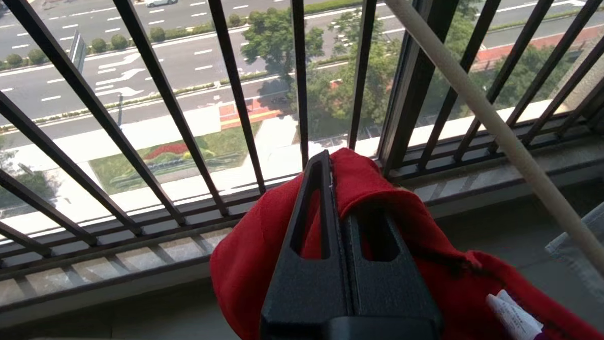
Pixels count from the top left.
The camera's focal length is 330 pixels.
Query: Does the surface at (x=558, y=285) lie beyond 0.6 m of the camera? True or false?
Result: True
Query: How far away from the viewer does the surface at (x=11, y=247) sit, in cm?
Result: 94.0 cm
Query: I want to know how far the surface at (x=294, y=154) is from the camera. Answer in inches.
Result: 38.6 in
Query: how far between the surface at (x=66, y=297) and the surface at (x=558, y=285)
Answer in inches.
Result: 65.5 in
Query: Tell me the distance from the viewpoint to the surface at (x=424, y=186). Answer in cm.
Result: 115.0 cm
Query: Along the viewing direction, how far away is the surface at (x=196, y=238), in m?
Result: 1.041 m
